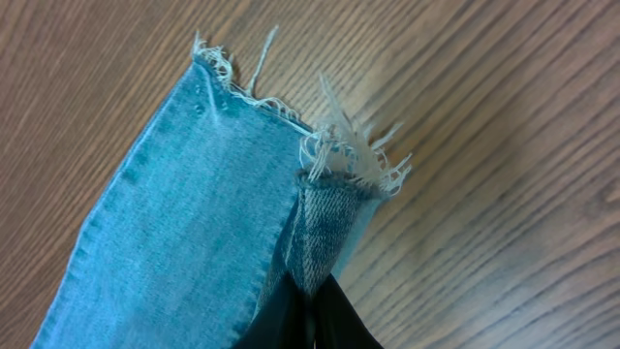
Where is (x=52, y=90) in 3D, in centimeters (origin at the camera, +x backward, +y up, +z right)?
(-21.9, 5.8, -17.9)

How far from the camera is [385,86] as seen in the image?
172 millimetres

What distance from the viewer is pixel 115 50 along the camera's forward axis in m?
0.205

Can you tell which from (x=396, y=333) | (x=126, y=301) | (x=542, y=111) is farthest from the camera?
(x=126, y=301)

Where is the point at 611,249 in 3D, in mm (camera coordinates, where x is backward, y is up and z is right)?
(-157, -39, 154)

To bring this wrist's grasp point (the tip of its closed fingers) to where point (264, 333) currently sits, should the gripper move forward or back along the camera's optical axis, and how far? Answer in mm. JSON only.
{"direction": "back", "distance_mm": 36}

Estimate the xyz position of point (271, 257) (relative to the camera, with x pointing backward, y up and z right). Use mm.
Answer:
(-194, -52, -22)

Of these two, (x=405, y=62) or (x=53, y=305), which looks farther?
(x=53, y=305)

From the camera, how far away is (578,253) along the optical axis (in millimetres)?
161

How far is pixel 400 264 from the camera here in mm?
181

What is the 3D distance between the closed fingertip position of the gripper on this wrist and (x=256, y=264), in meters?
0.110

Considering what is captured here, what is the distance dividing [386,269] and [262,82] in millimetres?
132

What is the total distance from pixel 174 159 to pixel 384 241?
139mm

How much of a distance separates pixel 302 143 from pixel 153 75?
109mm

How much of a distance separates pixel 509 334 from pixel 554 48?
0.152 m

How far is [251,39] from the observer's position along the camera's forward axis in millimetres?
184

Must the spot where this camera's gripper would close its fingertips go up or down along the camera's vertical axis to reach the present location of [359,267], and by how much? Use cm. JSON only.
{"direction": "down", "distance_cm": 2.1}

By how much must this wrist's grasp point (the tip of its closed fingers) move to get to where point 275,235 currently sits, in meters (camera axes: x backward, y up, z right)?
(-0.096, -0.003, -0.019)

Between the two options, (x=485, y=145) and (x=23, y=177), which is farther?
(x=23, y=177)

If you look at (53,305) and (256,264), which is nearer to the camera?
(256,264)

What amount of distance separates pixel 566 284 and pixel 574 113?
0.291 feet

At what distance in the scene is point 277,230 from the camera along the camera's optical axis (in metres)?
0.190

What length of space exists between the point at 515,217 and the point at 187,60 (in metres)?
0.210

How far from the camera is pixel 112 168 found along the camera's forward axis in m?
0.217

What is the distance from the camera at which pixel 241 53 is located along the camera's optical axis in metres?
0.187

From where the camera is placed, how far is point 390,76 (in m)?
0.170

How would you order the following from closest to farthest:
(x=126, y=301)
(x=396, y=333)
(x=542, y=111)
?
(x=542, y=111), (x=396, y=333), (x=126, y=301)
